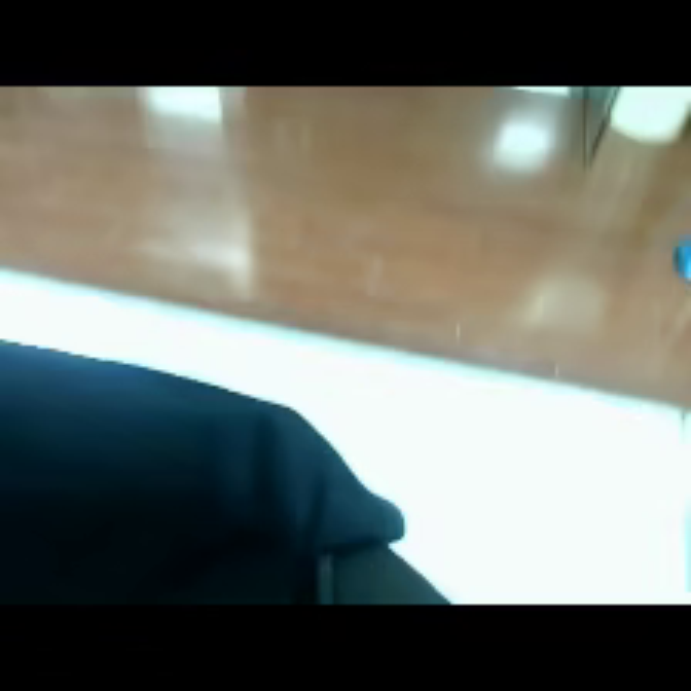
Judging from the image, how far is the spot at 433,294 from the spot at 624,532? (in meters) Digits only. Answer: 0.355
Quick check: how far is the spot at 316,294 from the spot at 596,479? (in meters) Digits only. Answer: 0.396
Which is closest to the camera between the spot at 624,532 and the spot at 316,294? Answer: spot at 624,532
